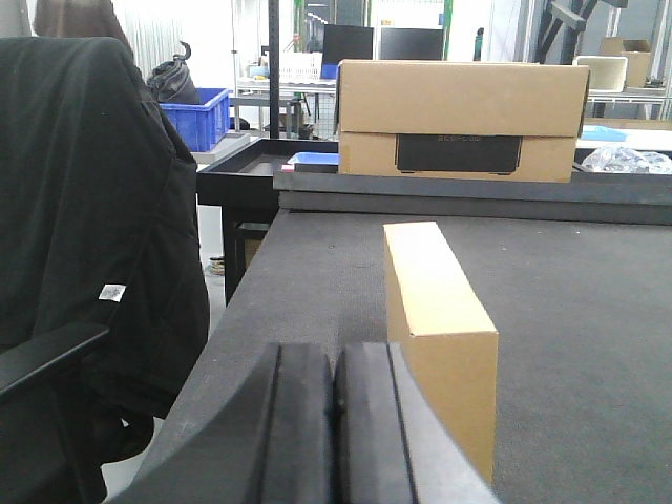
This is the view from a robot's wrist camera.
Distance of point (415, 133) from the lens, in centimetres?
roughly 102.4 centimetres
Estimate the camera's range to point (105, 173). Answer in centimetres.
roughly 92.7 centimetres
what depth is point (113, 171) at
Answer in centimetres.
roughly 92.8 centimetres
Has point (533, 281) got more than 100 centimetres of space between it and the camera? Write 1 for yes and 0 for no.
0
